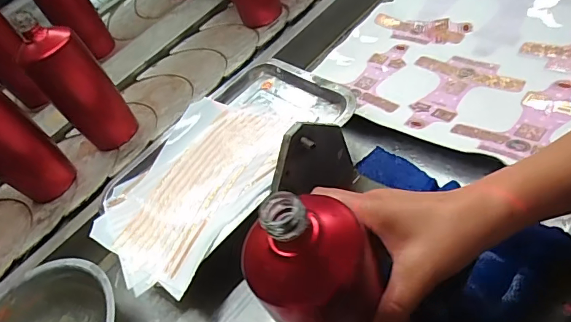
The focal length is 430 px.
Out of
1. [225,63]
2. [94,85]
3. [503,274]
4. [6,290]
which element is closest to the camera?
[503,274]

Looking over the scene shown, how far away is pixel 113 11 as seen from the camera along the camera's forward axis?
3.502ft

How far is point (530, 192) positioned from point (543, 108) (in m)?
0.23

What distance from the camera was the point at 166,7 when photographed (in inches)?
39.67

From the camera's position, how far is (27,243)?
570mm

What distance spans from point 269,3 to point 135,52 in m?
0.27

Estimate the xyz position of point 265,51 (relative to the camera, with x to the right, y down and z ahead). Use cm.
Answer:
(-3.2, -17.6, 70.3)

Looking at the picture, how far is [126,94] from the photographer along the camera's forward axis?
75.5 cm

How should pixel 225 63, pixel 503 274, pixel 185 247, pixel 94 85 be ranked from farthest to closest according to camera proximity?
pixel 225 63, pixel 94 85, pixel 185 247, pixel 503 274

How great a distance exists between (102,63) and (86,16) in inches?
3.69

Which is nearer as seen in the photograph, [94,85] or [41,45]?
[41,45]

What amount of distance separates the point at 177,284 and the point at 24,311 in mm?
223

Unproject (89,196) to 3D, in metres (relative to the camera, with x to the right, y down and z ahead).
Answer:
(-0.266, 0.048, 0.592)

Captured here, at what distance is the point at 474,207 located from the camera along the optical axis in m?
0.30

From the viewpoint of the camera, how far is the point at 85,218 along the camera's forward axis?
0.56 m

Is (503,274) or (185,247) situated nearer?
(503,274)

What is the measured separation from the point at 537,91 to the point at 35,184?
0.65 meters

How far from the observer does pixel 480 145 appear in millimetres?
451

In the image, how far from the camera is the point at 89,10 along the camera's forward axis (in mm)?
842

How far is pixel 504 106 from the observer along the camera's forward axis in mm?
494

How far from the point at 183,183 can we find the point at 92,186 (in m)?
0.17

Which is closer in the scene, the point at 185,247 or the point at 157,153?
the point at 185,247

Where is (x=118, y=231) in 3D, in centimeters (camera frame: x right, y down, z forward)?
(-19.0, 8.0, 49.7)
